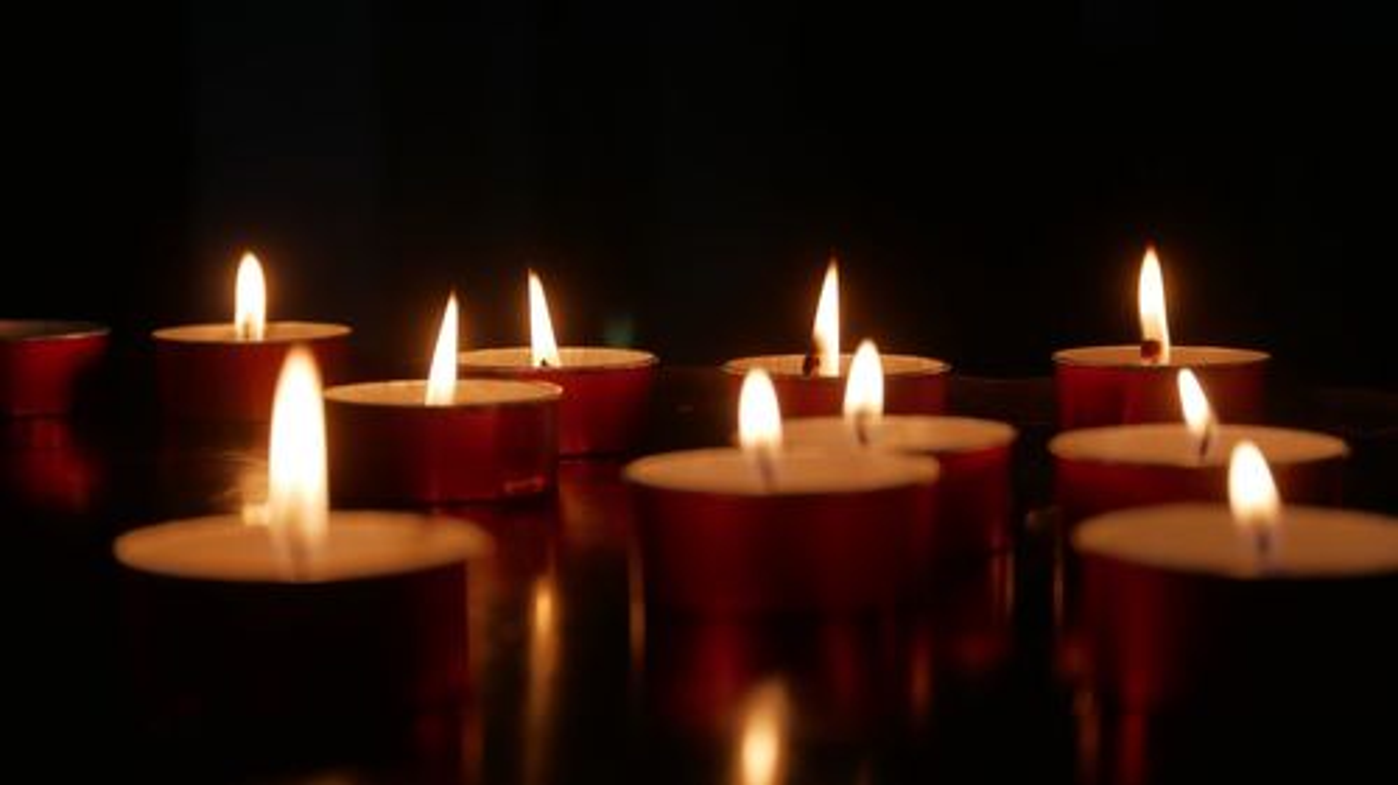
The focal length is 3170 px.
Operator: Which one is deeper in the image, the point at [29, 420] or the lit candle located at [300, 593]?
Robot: The point at [29, 420] is more distant.
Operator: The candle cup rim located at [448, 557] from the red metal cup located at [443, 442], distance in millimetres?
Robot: Straight line: 116 mm.
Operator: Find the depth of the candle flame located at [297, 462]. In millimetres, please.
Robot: Roughly 363 mm from the viewpoint.
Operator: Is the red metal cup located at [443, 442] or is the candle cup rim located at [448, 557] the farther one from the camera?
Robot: The farther one is the red metal cup.
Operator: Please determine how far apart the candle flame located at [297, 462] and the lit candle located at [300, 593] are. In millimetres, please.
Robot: Looks like 30 mm.
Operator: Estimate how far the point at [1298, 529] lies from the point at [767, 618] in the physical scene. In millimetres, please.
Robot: Looks like 64 mm.
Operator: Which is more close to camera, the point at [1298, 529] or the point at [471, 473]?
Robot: It's the point at [1298, 529].
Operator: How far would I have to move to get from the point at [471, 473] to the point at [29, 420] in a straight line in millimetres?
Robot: 149 mm or so.
